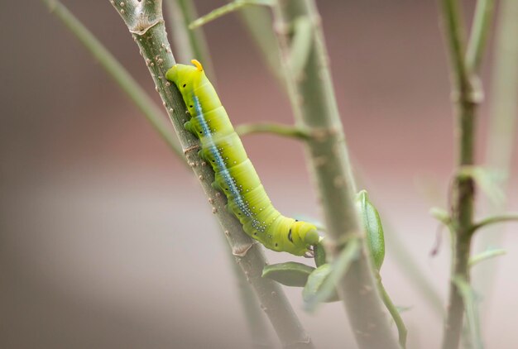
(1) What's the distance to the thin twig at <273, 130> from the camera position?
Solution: around 282 mm
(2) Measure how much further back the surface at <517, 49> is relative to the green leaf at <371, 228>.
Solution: around 98 mm
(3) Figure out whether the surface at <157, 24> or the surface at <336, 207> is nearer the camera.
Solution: the surface at <336, 207>
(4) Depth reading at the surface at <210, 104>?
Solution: around 444 mm
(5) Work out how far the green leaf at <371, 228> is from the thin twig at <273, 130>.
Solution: around 102 mm
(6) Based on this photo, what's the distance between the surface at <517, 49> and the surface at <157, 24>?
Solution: around 184 mm
